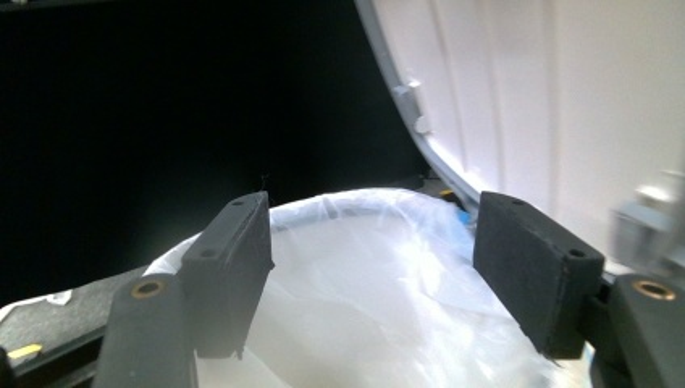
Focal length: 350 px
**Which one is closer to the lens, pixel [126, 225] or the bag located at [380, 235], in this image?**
the bag located at [380, 235]

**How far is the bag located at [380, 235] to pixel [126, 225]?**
105.2 centimetres

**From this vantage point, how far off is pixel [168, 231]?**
109.8 centimetres

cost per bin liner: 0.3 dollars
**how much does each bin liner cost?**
each bin liner costs 0.3 dollars.

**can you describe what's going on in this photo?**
two dark gripper fingers are held open above a bin-like container with a thin, whitish plastic liner. a big black area fills the background on the left, and a pale panel with a curved edge is on the right. there's a bit of grey floor or carpet at the lower left.

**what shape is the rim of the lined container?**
rounded and curved

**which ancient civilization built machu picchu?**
machu picchu was built by the inca.

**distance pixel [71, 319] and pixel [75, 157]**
74.0 centimetres

